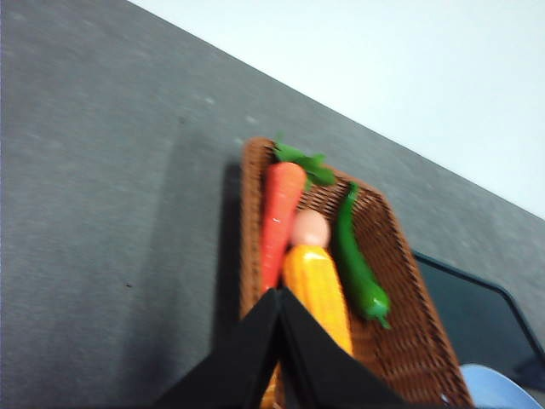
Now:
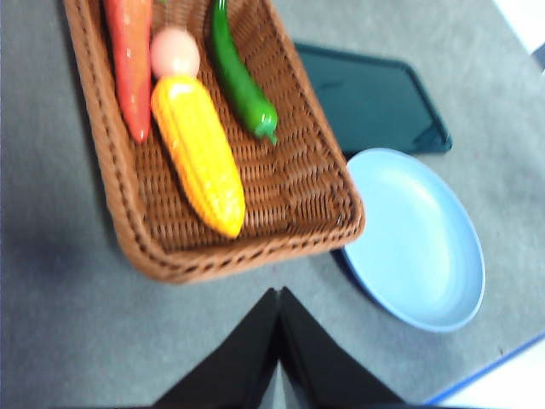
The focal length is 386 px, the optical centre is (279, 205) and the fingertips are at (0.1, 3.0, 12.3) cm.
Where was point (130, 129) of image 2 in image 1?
[261, 280]
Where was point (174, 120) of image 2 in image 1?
[304, 280]
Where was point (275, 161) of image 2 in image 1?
[379, 349]
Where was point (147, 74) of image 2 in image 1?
[285, 240]
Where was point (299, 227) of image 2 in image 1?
out of view
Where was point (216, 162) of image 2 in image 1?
[335, 326]
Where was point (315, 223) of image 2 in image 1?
out of view
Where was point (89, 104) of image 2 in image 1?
[245, 248]
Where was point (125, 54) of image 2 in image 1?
[274, 219]
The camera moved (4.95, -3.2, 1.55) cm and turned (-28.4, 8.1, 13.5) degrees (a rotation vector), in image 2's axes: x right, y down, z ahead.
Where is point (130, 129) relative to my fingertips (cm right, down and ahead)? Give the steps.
In image 1: (261, 280)
Lens distortion: small
Corrected for the turn = (261, 280) rotated by (28.4, -8.1, -13.5) degrees = (199, 94)
Parallax in x = 199 - 130 = 69 px
Pixels from centre = 199 - 279 = -80 px
Depth = (focal length * move right - pixels from centre * move ahead) / parallax = (386 * 4.95 - (-80) * 1.55) / 69 = (1910.7 - (-124)) / 69 = 2034.7 / 69 = 29.5 cm
Right of the camera = (x - centre x) * depth / focal length = (130 - 279) * 29.5 / 386 = -11.4 cm
Down from the camera = (y - centre y) * depth / focal length = (129 - 205) * 29.5 / 386 = -5.8 cm
From the fingertips = (right, down, depth) - fingertips = (-11.4, -5.8, 29.5) - (0.1, 3.0, 12.3) = (-11.5, -8.8, 17.2) cm
Is that point where the fingertips would close? no
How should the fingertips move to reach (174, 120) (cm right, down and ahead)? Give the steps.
In image 1: (304, 280)
Lens distortion: small
Corrected for the turn = (304, 280) rotated by (28.4, -8.1, -13.5) degrees = (243, 84)
Parallax in x = 243 - 174 = 69 px
Pixels from centre = 243 - 279 = -36 px
Depth = (focal length * move right - pixels from centre * move ahead) / parallax = (386 * 4.95 - (-36) * 1.55) / 69 = (1910.7 - (-55.8)) / 69 = 1966.5 / 69 = 28.5 cm
Right of the camera = (x - centre x) * depth / focal length = (174 - 279) * 28.5 / 386 = -7.8 cm
Down from the camera = (y - centre y) * depth / focal length = (120 - 205) * 28.5 / 386 = -6.3 cm
From the fingertips = (right, down, depth) - fingertips = (-7.8, -6.3, 28.5) - (0.1, 3.0, 12.3) = (-7.9, -9.3, 16.2) cm
Is that point where the fingertips would close? no
